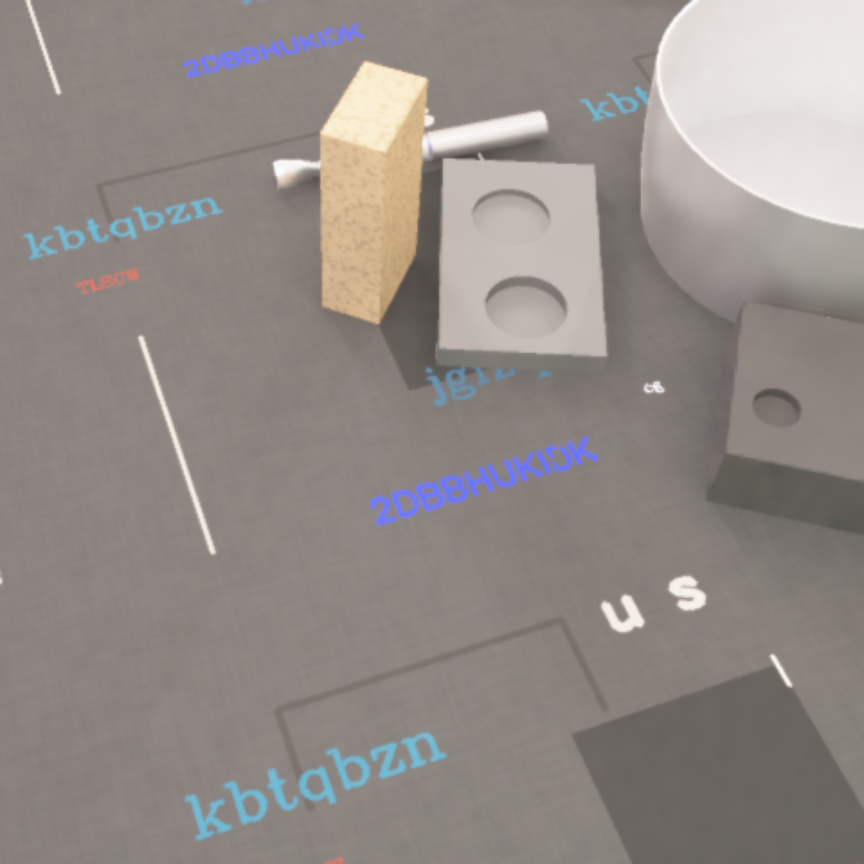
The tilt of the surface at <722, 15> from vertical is 2 deg.
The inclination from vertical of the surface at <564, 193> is 90 deg.
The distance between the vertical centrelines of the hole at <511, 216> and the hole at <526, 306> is 4 cm.
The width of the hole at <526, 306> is 3 cm.
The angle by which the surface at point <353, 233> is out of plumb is 0 deg.
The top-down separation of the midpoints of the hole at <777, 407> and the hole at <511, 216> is 13 cm.
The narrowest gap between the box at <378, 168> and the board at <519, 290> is 1 cm.
